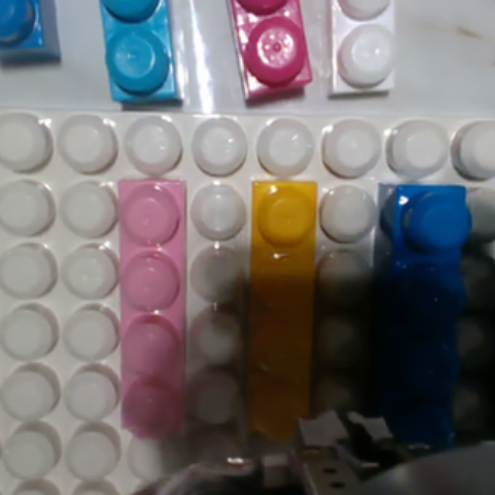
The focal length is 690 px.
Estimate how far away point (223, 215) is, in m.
0.334
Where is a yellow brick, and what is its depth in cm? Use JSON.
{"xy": [282, 235], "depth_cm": 32.4}
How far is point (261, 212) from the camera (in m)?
0.326
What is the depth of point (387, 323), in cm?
32.2
